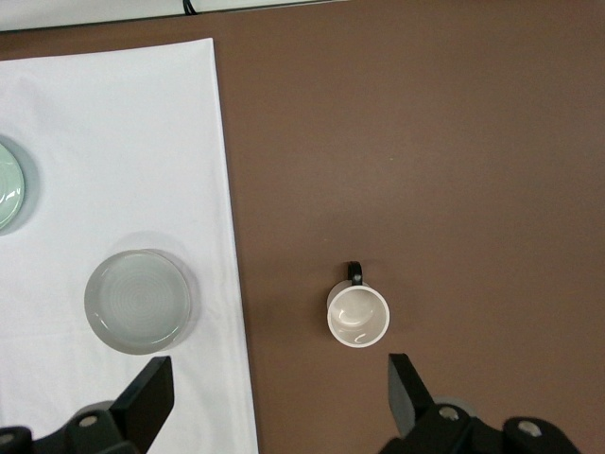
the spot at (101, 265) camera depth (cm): 63.3
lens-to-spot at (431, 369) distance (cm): 63.9
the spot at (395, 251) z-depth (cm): 63.2
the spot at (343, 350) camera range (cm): 64.1
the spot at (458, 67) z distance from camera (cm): 61.6
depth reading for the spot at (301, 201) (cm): 63.1
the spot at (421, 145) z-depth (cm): 62.3
